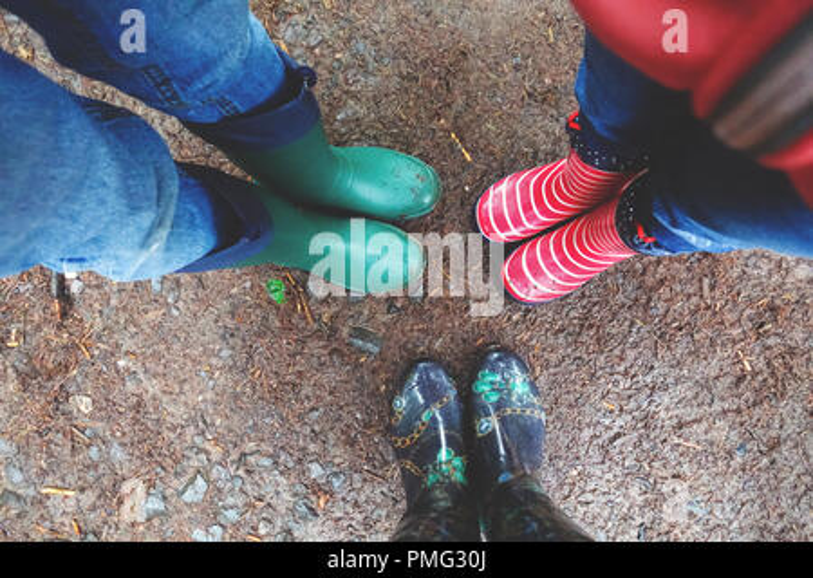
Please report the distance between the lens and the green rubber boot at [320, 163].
About 59.0 cm
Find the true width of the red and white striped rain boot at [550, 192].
About 6.7 cm
